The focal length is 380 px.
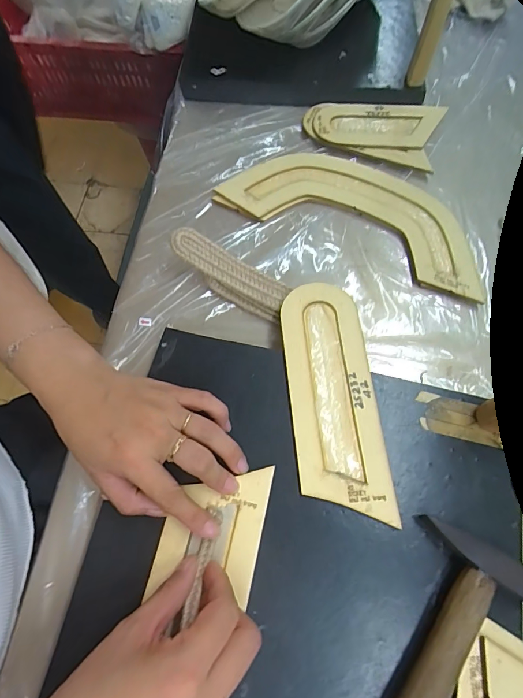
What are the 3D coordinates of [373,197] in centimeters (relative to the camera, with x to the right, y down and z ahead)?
(12.2, -16.4, 41.5)

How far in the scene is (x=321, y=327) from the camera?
0.34 metres

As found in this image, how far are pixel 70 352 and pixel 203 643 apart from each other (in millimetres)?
205

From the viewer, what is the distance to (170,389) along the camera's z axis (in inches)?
11.54

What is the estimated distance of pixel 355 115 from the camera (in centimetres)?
45.9

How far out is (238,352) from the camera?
0.33m

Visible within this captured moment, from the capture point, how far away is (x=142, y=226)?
41.2 cm

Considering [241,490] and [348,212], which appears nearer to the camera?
[241,490]

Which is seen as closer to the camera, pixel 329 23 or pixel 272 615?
pixel 272 615

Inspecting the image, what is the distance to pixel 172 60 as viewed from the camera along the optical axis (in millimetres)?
823

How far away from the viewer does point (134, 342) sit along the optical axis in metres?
0.36

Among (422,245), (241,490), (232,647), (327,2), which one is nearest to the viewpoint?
(232,647)

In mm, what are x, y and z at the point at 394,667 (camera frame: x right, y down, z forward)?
(86, 206, 249)

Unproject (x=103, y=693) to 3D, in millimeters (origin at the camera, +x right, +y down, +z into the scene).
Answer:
(-78, 171, 190)

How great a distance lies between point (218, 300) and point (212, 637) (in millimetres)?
263

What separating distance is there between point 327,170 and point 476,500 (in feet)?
1.16

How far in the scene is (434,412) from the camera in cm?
31.2

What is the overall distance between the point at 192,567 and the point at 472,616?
0.18m

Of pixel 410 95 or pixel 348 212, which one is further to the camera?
pixel 410 95

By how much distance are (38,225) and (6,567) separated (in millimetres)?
603

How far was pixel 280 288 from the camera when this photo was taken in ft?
1.18

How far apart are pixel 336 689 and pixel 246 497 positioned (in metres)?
0.13

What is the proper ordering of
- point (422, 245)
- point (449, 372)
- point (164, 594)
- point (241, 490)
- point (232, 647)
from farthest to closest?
point (422, 245) → point (449, 372) → point (241, 490) → point (164, 594) → point (232, 647)
